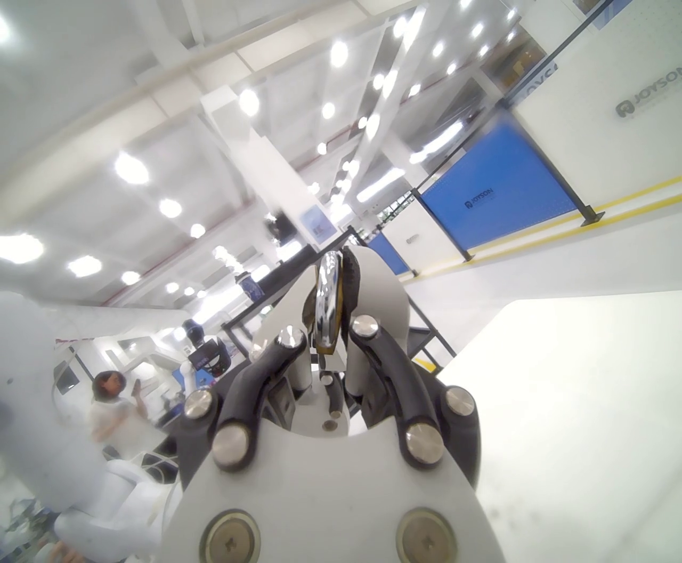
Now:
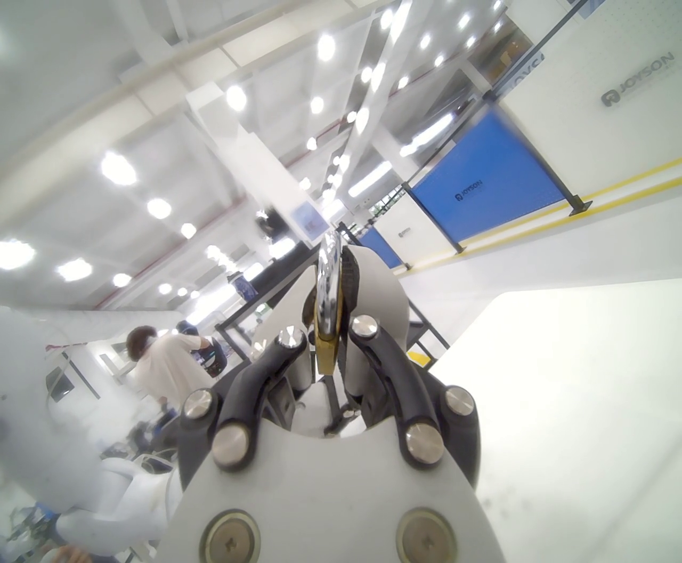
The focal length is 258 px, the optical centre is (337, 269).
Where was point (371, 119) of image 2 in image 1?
[382, 125]
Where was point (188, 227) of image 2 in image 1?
[198, 228]
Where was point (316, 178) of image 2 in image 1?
[325, 182]
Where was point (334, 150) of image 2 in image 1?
[344, 155]
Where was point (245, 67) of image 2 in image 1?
[259, 72]
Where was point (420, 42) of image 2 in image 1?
[433, 50]
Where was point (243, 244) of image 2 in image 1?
[251, 246]
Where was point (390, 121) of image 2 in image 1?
[400, 128]
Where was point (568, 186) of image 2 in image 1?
[581, 197]
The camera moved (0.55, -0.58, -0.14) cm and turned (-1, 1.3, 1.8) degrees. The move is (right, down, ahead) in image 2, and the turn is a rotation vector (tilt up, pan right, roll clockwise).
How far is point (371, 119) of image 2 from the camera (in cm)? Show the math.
In image 1: (382, 125)
Lens distortion: small
Corrected for the turn = (382, 125) rotated by (1, -1.3, -1.8) degrees = (372, 118)
Parallax in x = 372 − 371 = 1 px, too small to triangulate
Depth by eye ≈ 525.9 cm
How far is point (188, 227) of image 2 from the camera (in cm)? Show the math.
In image 1: (198, 228)
Lens distortion: small
Corrected for the turn = (198, 228) rotated by (1, -1.3, -1.8) degrees = (189, 227)
Parallax in x = 189 − 188 = 1 px, too small to triangulate
Depth by eye ≈ 513.3 cm
